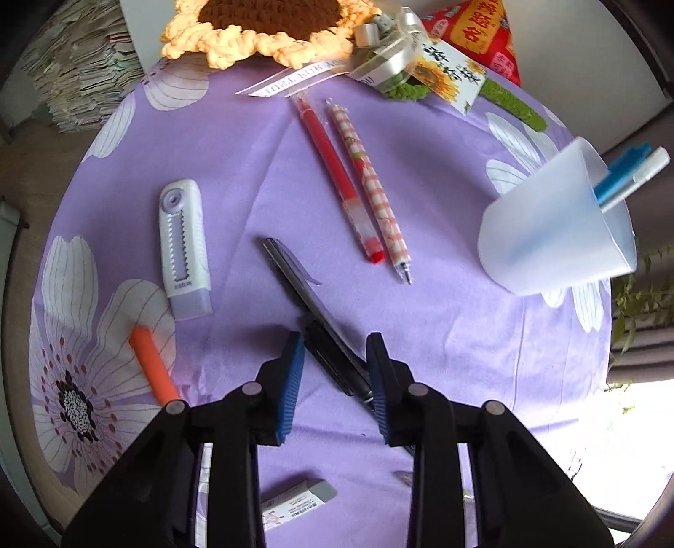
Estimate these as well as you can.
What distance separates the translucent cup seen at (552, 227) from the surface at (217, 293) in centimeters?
17.2 cm.

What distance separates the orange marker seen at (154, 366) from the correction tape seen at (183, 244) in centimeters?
6.6 cm.

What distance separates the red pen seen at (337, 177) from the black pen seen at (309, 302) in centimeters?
7.3 cm.

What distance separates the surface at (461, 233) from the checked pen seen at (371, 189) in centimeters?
6.6 cm.

